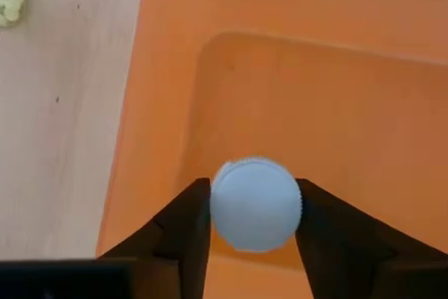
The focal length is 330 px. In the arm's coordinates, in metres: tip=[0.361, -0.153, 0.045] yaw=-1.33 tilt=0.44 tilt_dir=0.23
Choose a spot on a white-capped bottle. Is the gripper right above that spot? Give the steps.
White-capped bottle: at (256, 204)
Spot straight below the gripper: (251, 197)
Error right in the picture: about -0.001 m
Error up in the picture: about 0.000 m
Picture right, in the arm's axes = (cos(yaw), sin(yaw)) = (cos(-1.33), sin(-1.33)) = (0.238, -0.971)
Picture up, in the arm's axes = (-sin(yaw), cos(yaw)) = (0.971, 0.238)
Move = error right * picture right + error up * picture up = -0.001 * (0.238, -0.971) + 0.000 * (0.971, 0.238) = (0.000, 0.001) m
Target = tip + move = (0.361, -0.153) + (0.000, 0.001) = (0.361, -0.152) m
Length of the move = sqrt(0.000^2 + 0.001^2) = 0.001 m
Lined up (within 0.02 m)? 0.001 < 0.02, so yes
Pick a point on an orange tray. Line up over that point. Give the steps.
Orange tray: at (167, 75)
Spot straight below the gripper: (251, 197)
Error right in the picture: about -0.036 m
Error up in the picture: about 0.057 m
Picture right, in the arm's axes = (cos(yaw), sin(yaw)) = (cos(-1.33), sin(-1.33)) = (0.238, -0.971)
Picture up, in the arm's axes = (-sin(yaw), cos(yaw)) = (0.971, 0.238)
Move = error right * picture right + error up * picture up = -0.036 * (0.238, -0.971) + 0.057 * (0.971, 0.238) = (0.047, 0.049) m
Target = tip + move = (0.361, -0.153) + (0.047, 0.049) = (0.408, -0.104) m
Length of the move = sqrt(0.047^2 + 0.049^2) = 0.068 m
Lined up before moving (within 0.02 m)? 0.068 >= 0.02, so no
